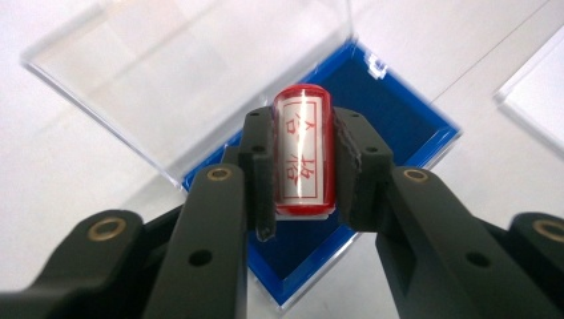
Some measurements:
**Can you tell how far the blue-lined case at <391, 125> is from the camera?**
16.1 centimeters

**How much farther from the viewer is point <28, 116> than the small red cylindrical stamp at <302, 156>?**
8.7 centimeters

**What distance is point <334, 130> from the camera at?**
10.9 centimeters

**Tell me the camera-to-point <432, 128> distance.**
15.9 centimeters

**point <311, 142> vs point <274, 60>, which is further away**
point <274, 60>

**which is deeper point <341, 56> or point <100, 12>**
point <100, 12>

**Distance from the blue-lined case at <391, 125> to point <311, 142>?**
7.9 centimeters

